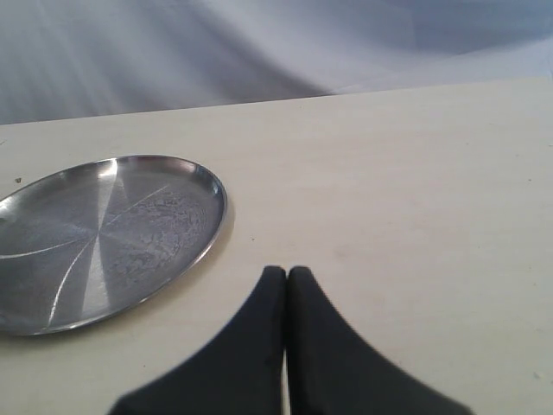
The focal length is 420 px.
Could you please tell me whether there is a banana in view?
No, there is no banana in view.

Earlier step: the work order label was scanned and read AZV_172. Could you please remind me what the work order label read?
AZV_172

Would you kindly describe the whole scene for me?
A round, shiny metal tray rests on the left side of a pale tabletop, partly cut off by the edge of the photo. A dark gripper reaches in from the bottom, and the rest of the tabletop is mostly clear. Behind the table is a pale, bluish-grey backdrop.

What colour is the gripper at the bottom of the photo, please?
Black.

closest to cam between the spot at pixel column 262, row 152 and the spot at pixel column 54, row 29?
spot at pixel column 262, row 152

